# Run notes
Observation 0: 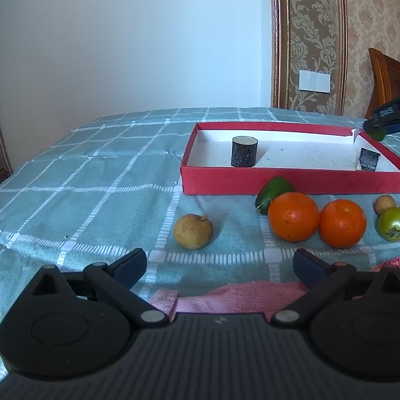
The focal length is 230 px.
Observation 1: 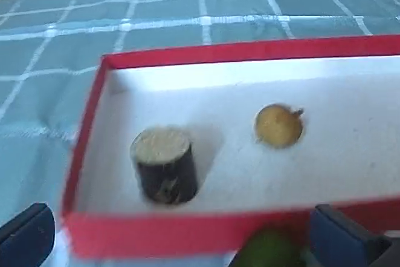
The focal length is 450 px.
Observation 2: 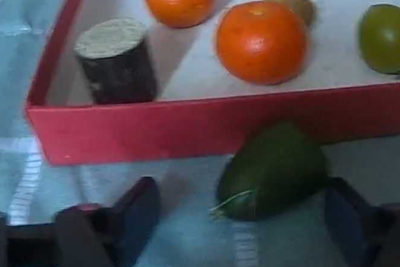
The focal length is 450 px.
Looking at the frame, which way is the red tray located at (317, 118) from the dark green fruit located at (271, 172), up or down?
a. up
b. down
a. up
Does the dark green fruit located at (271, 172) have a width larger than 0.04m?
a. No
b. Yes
a. No
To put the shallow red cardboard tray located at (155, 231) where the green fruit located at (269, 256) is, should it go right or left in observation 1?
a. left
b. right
b. right
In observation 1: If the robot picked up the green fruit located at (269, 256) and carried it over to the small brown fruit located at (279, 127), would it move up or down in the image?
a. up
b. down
a. up
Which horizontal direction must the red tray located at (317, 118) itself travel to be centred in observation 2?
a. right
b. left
b. left
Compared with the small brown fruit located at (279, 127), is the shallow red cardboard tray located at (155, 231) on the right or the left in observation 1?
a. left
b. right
a. left
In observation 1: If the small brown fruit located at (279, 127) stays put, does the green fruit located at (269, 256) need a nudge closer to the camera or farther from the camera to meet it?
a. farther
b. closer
a. farther
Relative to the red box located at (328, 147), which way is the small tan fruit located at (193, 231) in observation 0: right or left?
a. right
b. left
b. left
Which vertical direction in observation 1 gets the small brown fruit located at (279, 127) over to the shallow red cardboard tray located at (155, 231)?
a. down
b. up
a. down
